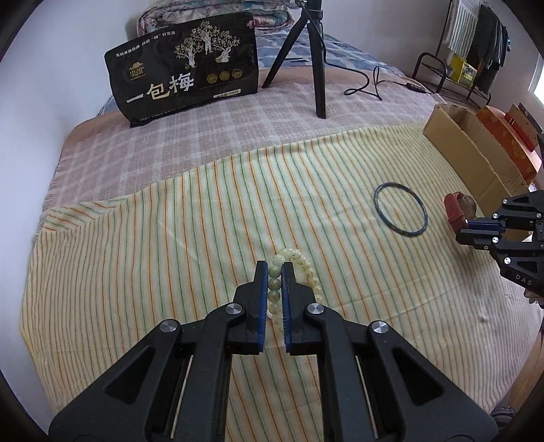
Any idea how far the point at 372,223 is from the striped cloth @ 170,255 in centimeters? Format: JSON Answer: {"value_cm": 18.2}
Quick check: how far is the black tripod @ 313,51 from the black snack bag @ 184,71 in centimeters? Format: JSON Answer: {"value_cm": 19.1}
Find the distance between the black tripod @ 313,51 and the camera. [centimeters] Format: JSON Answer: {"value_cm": 23.0}
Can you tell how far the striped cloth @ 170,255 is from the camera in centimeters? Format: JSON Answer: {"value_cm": 15.9}
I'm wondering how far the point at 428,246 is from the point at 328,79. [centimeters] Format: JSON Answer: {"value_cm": 36.8}
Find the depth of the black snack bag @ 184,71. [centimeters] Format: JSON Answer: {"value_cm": 23.7}
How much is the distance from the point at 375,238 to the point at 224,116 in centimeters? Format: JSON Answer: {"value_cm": 24.6}
